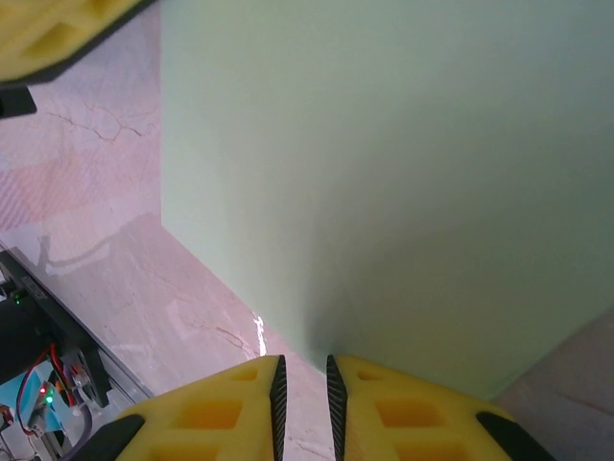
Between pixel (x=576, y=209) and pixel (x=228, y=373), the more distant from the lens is pixel (x=228, y=373).
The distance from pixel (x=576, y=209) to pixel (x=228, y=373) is 2.7 in.
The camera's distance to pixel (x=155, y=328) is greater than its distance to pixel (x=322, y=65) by 4.2 in.
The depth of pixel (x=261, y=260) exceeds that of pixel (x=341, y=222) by 0.9 in.
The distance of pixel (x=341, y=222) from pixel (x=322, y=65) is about 1.1 in.
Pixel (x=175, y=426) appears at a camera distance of 2.4 in.
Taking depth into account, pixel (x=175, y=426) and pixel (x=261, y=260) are 1.7 in apart.
